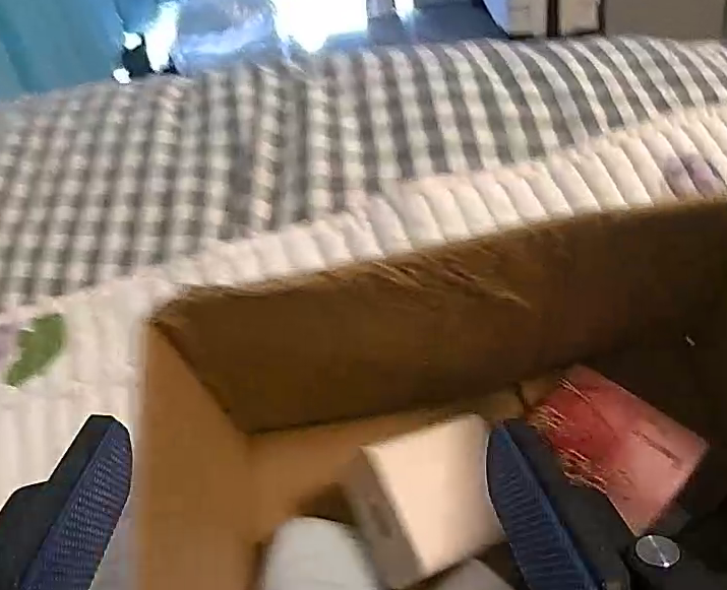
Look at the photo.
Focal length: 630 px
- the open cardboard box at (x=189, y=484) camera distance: 172 millimetres
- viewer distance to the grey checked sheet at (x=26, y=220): 332 millimetres
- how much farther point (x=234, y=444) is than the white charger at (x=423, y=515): 32 millimetres
